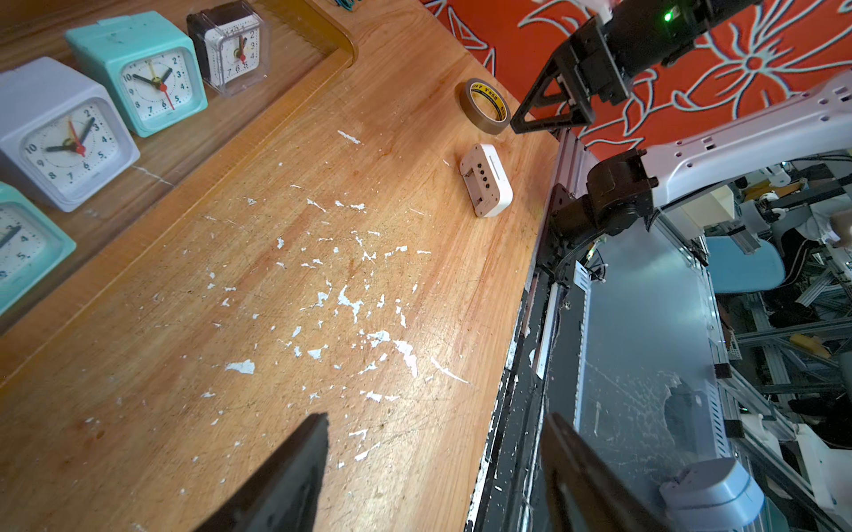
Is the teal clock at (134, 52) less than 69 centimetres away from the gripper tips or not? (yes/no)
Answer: Yes
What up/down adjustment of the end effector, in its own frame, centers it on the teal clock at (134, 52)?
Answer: 11.2 centimetres up
